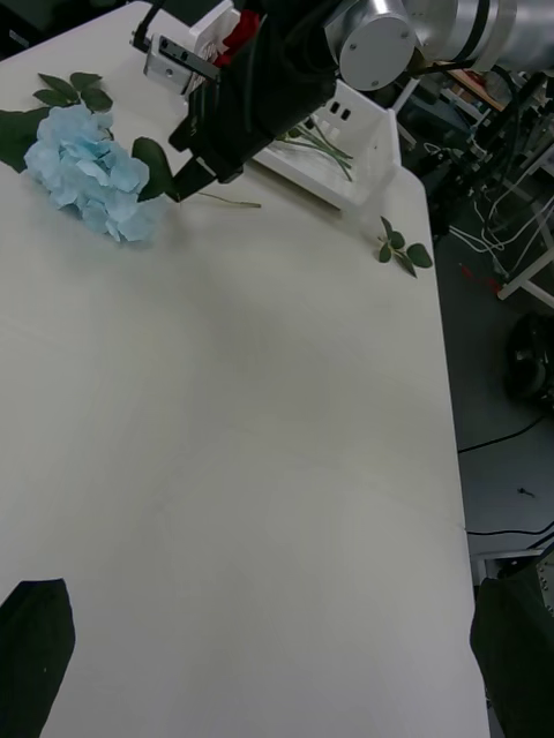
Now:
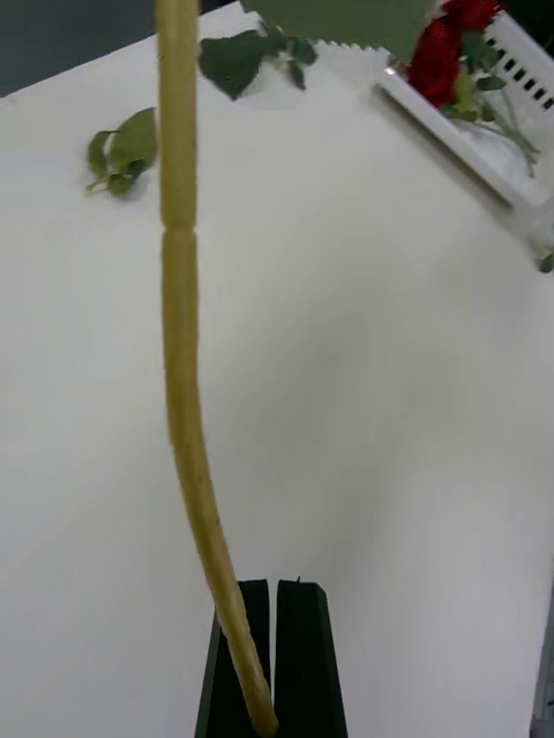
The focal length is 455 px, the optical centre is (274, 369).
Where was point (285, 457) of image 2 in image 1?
[168, 520]
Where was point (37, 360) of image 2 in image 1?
out of view
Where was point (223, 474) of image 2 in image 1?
[98, 565]
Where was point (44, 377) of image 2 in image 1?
out of view
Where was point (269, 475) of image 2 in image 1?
[154, 547]
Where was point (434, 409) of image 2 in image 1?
[315, 420]
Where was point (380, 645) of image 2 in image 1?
[321, 686]
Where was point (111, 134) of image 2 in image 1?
out of view
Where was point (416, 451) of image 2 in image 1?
[307, 467]
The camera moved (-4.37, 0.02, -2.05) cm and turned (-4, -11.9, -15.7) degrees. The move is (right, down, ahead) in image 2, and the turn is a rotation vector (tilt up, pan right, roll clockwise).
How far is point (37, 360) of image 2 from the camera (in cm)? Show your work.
Match in image 1: out of view, so can't triangulate
Estimated depth ≈ 33.9 cm
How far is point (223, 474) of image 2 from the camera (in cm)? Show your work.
Match in image 1: (98, 565)
Lens distortion: small
Corrected for the turn = (98, 565) rotated by (4, 11.9, 15.7) degrees = (164, 480)
Shift in x = 164 - 223 = -59 px
Pixels from centre = 164 - 274 = -110 px
Depth = (focal length × move right - pixels from centre × move ahead) / shift = (455 × (-4.37) - (-110) × (-2.05)) / (-59) = (-1988.35 - 225.5) / (-59) = -2213.85 / (-59) = 37.5 cm
